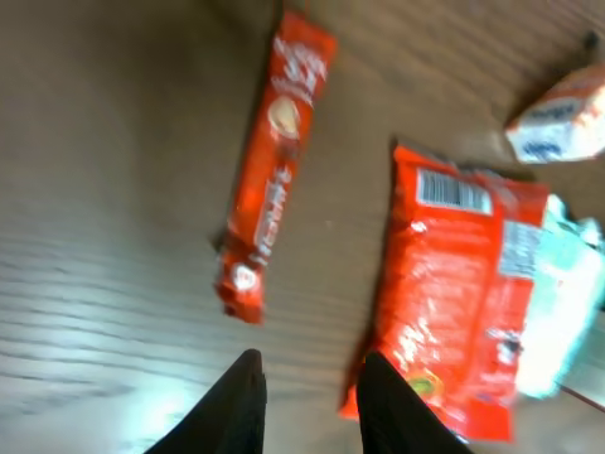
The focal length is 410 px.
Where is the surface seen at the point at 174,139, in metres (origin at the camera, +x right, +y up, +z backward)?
(-0.061, 0.042, -0.196)

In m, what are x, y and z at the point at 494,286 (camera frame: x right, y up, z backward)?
(0.107, -0.033, -0.226)

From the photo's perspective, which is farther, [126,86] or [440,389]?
[440,389]

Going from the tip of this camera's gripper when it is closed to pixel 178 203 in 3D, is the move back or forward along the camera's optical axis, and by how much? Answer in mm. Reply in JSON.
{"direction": "forward", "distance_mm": 105}

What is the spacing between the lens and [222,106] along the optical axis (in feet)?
0.661

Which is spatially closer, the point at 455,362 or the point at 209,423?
the point at 209,423

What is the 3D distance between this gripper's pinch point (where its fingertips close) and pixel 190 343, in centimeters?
13.2

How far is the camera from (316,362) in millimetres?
238

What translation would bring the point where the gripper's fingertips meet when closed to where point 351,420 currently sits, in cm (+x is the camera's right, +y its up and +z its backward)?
(3.0, -8.5, -15.5)

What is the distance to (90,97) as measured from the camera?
0.597ft

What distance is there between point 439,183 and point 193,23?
0.147 m

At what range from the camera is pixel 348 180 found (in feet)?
0.752

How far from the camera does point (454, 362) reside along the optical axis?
0.229m

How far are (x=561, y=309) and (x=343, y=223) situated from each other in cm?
15.6

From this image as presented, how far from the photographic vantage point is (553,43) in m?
0.266

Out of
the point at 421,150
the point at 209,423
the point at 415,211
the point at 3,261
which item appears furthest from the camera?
the point at 421,150

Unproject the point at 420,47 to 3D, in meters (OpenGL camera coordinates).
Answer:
(0.068, 0.103, -0.233)

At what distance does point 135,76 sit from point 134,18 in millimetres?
25

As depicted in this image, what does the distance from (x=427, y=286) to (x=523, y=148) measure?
0.373 ft

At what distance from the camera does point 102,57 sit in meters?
0.181

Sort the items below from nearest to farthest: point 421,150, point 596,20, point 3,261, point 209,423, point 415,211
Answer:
point 209,423 < point 3,261 < point 415,211 < point 421,150 < point 596,20

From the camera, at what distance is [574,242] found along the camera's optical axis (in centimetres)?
25.7

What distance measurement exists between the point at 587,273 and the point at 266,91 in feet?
0.765

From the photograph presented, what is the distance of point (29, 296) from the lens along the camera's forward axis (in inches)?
7.24

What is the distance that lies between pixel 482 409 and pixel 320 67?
0.727ft

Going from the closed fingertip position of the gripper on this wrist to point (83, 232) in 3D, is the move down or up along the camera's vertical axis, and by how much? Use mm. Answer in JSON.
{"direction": "up", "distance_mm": 31}

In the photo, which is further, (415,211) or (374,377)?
(415,211)
